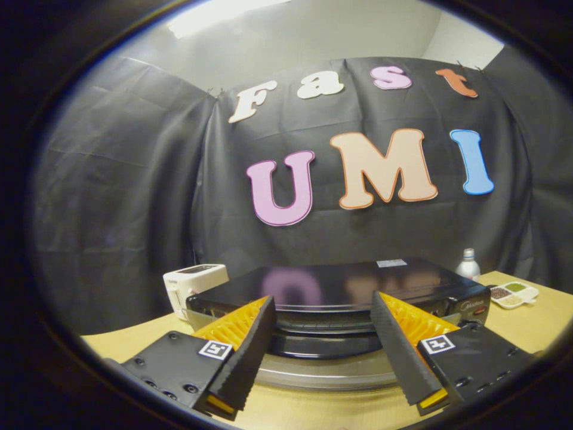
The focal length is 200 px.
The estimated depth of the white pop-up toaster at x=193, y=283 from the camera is 17.0 inches.
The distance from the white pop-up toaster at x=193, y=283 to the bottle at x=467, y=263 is 25.7 inches.
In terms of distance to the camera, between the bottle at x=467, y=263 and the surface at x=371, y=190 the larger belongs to the surface at x=371, y=190.
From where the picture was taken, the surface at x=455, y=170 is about 18.9 inches away.
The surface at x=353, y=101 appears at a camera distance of 26.0 inches.
